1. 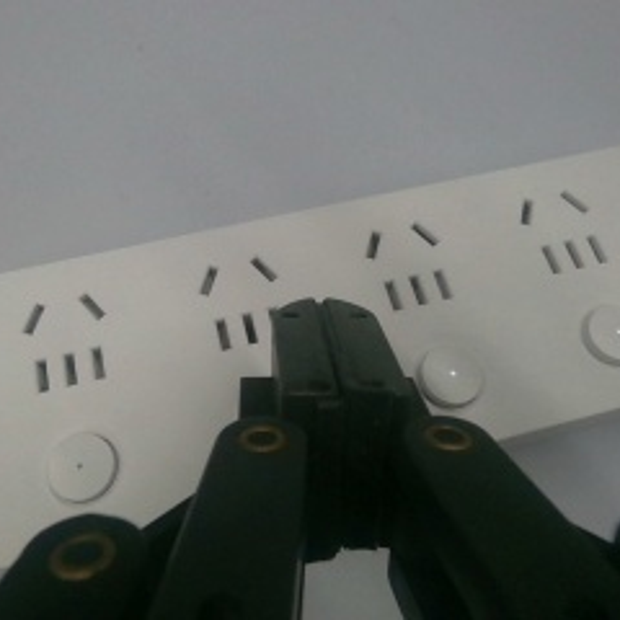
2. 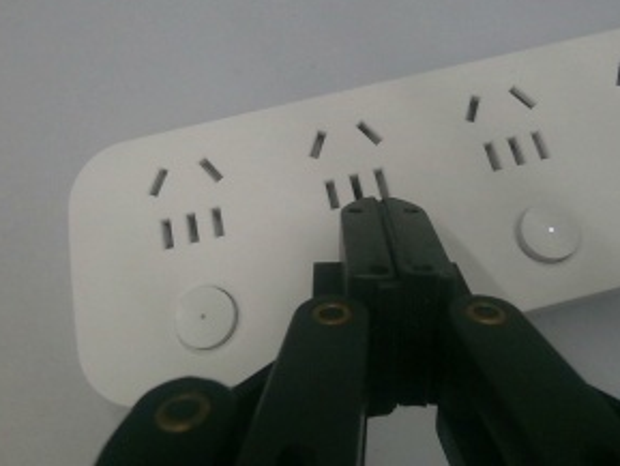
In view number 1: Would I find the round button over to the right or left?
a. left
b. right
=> a
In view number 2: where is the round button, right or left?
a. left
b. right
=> b
